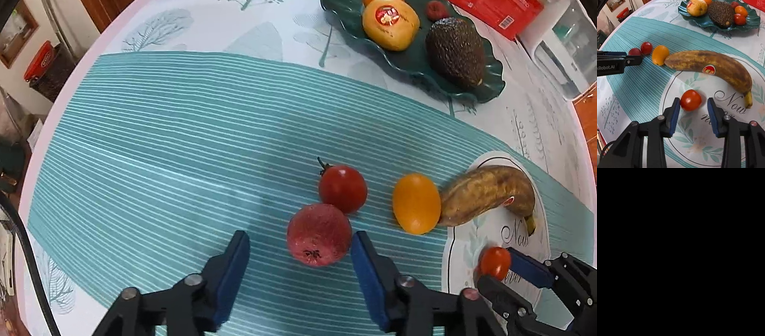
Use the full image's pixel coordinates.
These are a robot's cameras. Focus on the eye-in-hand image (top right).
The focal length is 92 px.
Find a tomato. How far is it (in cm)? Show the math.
Position in the image: (690, 100)
Opposite edges: (683, 93), (698, 108)
Size in the image = √((698 − 683)² + (108 − 93)²) = 21 px
Physical size ≈ 2.8 cm
Distance from the camera = focal length × physical size / size in the image = 92 × 2.8 / 21 = 12.3 cm
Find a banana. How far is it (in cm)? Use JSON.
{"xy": [713, 69], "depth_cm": 12.4}
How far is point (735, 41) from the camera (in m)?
0.173
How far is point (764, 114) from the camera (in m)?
0.113
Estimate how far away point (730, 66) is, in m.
0.117
